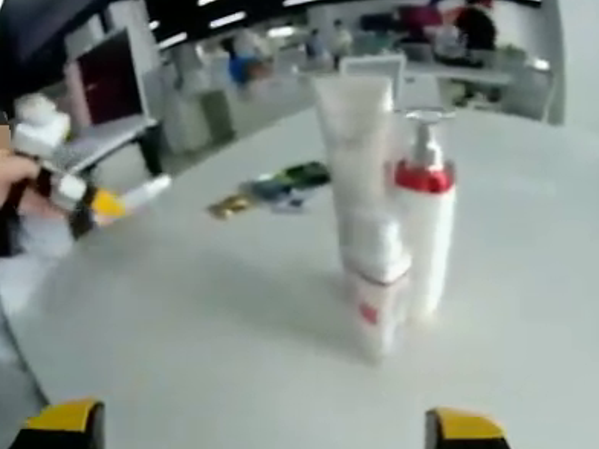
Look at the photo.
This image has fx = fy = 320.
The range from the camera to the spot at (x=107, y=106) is 67.0 cm.
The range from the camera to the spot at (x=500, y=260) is 29.9 cm.
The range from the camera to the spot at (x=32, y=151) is 28.2 cm.
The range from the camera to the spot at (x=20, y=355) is 25.9 cm.
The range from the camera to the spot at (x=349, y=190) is 23.6 cm.
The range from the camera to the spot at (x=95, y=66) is 62.4 cm.
